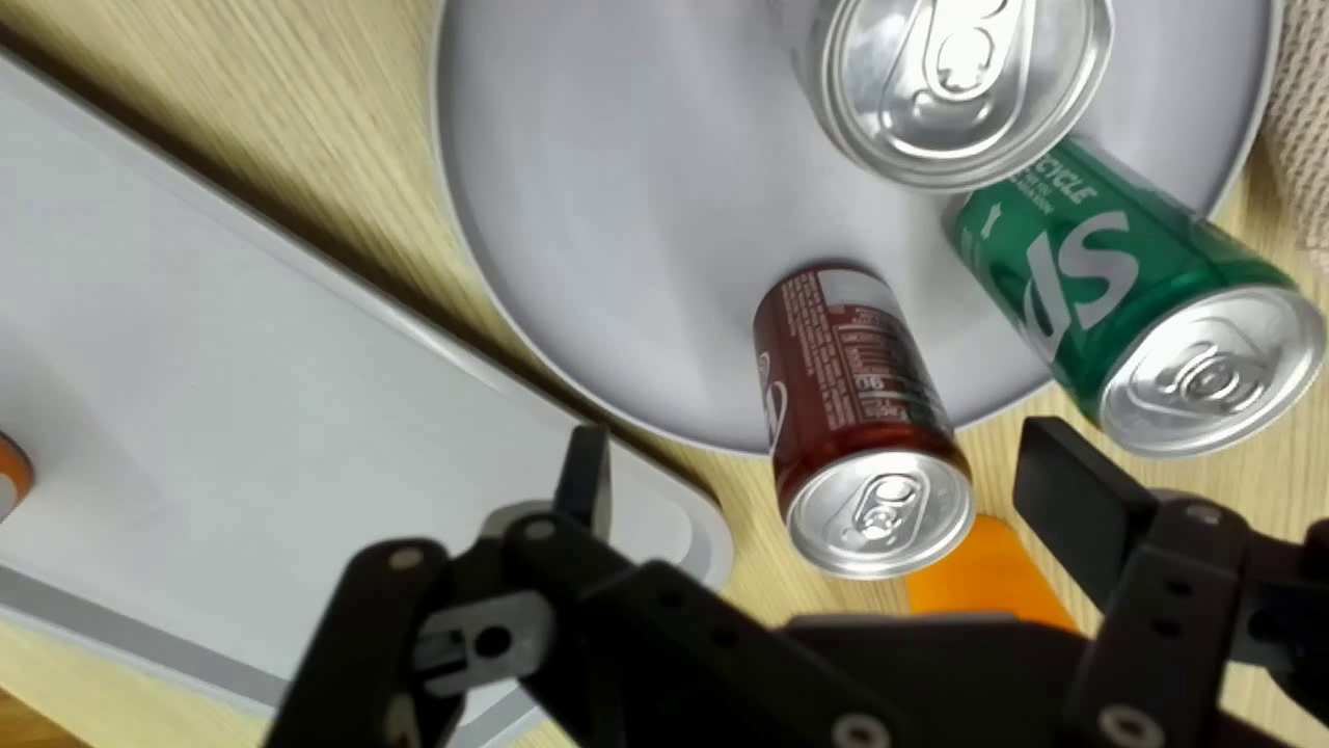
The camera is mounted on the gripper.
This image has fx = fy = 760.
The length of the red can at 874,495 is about 108mm.
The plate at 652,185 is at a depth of 269mm.
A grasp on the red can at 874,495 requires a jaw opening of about 51mm.
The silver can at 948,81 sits 175mm from the camera.
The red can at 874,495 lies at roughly 213mm from the camera.
